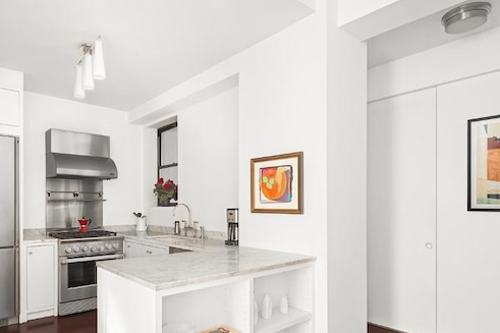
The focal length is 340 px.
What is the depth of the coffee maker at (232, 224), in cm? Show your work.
Opposite edges: (232, 207), (231, 245)
Physical size ~ 38.5 cm
Apparent size = sqrt((232 - 231)**2 + (245 - 207)**2) = 38 px
Depth = focal length * physical size / apparent size = 340 * 38.5 / 38 = 344.5 cm
